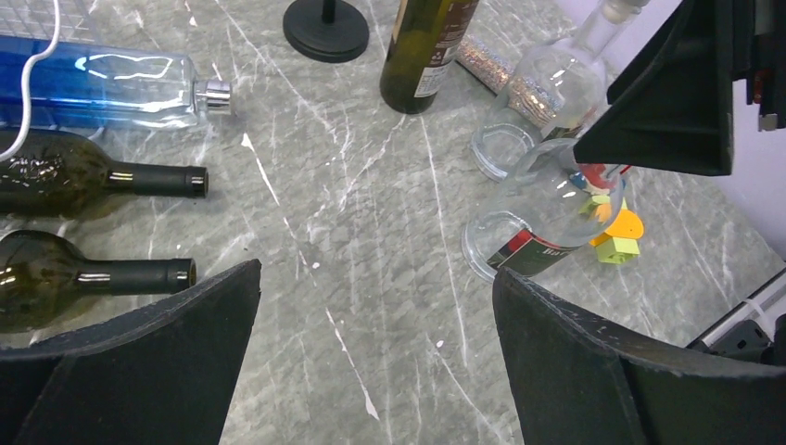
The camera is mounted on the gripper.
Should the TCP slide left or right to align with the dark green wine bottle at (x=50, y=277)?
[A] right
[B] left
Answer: [B] left
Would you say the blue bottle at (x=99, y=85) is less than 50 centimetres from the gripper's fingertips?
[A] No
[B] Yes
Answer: [B] Yes
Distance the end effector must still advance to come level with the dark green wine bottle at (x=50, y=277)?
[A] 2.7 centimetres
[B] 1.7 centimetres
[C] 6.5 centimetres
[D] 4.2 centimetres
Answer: [C] 6.5 centimetres
